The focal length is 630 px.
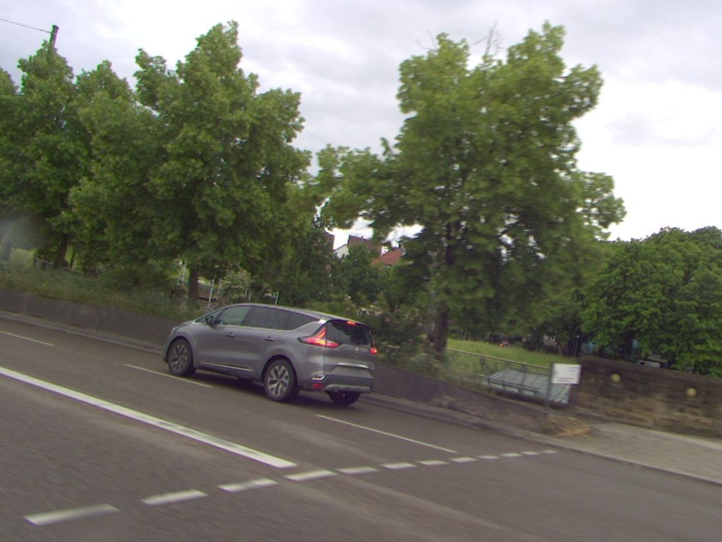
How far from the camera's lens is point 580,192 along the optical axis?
1306 cm

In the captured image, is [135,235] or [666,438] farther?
[135,235]

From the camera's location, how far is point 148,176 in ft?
68.6

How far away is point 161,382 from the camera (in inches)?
473

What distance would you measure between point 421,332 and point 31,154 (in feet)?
57.3

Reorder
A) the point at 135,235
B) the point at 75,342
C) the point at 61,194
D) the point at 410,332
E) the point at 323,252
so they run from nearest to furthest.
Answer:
the point at 410,332, the point at 75,342, the point at 135,235, the point at 61,194, the point at 323,252

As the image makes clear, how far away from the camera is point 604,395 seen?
15216 mm

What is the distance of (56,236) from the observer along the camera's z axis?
2757 cm

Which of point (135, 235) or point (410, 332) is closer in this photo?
point (410, 332)

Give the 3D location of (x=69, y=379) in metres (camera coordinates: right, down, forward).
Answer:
(-4.41, 1.64, 10.49)

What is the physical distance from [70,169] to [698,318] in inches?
2473

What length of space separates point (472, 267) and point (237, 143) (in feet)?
37.5

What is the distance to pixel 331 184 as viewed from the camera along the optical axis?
15.0 m

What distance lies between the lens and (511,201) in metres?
14.2

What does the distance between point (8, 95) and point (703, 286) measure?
6416cm

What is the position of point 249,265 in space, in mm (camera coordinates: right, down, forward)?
(-3633, -149, 22196)

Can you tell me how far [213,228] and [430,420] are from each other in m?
10.9

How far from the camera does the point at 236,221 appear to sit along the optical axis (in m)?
20.7

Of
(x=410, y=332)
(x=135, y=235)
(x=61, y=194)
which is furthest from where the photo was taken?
(x=61, y=194)

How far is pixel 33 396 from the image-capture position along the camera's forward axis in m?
8.41

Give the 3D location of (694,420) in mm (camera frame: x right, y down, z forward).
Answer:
(8291, 3553, 14445)

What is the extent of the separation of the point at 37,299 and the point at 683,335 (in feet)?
201
